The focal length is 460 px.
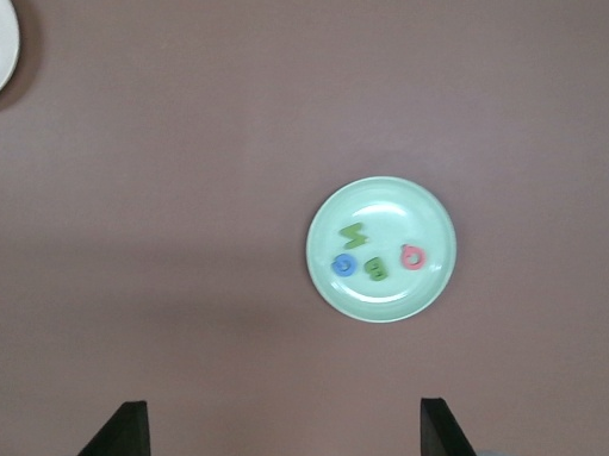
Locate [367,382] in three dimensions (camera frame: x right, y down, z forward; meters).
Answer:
(0.091, 0.223, 0.656)

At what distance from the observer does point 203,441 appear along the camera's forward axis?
0.676m

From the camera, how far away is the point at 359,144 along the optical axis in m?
0.632

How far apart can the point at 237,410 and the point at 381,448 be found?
0.717 ft

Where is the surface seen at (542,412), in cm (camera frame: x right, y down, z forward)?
(34.4, 26.6, 64.5)

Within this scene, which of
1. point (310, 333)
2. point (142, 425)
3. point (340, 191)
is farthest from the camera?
point (310, 333)

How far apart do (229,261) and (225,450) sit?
0.934 ft

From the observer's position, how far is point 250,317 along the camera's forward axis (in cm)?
65.8

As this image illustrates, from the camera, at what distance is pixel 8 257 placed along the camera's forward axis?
66.9cm

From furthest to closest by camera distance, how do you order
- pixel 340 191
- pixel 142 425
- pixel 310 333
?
pixel 310 333, pixel 340 191, pixel 142 425

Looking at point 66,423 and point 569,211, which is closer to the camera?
point 569,211

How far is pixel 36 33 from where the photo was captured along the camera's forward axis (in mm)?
643

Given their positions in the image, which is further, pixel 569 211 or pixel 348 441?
pixel 348 441

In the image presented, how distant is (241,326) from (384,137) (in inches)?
13.10

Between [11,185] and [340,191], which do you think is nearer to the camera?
[340,191]

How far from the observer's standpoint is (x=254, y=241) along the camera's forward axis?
0.649m

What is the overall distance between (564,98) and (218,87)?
0.466 meters

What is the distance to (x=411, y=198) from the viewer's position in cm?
62.2

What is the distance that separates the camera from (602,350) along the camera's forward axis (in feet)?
2.079

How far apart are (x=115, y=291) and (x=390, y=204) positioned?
0.410 meters

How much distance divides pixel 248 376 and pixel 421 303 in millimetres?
269

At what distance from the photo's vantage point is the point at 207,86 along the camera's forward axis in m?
0.636

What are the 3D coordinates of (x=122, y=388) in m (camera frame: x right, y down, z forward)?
(-0.268, 0.237, 0.675)
